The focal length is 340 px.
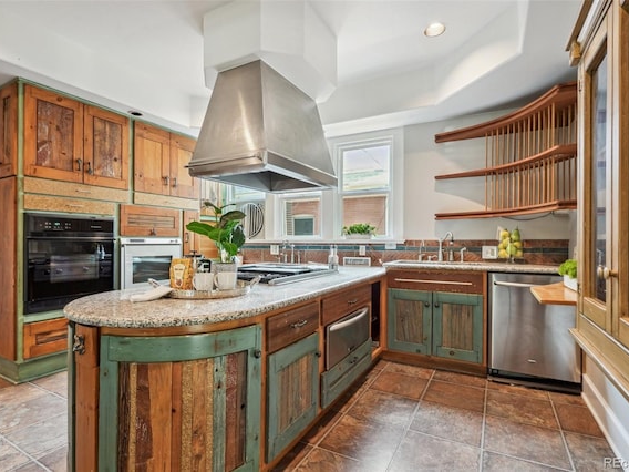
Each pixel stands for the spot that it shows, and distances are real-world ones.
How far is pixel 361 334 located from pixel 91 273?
2.54 m

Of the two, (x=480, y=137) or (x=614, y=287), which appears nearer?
(x=614, y=287)

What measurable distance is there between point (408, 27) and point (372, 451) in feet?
9.48

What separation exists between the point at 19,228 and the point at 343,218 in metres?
3.02

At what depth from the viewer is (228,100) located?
2.22m

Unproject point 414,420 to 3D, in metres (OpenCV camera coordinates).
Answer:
(0.63, 1.16, 2.10)

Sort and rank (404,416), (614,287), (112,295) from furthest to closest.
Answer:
(404,416), (112,295), (614,287)

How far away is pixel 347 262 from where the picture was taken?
372cm

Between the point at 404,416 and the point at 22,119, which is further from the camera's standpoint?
the point at 22,119

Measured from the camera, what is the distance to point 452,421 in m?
2.09

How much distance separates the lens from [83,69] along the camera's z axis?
2.87 metres

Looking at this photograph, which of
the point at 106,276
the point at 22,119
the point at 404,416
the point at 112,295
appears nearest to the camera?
the point at 112,295

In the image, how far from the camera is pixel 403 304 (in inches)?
118

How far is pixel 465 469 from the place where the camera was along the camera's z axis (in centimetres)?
165

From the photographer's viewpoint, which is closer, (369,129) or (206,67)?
(206,67)

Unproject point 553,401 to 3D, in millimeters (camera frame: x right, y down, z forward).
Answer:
(1679, 1163, 2321)

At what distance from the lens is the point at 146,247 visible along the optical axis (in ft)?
11.7

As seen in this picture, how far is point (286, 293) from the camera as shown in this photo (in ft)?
5.65

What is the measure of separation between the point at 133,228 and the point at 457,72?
11.2 feet

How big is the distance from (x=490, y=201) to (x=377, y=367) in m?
1.93

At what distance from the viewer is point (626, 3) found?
95 centimetres

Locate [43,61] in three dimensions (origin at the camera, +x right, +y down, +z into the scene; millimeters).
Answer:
(-2075, -1339, 2618)

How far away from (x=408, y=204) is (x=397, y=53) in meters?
1.48
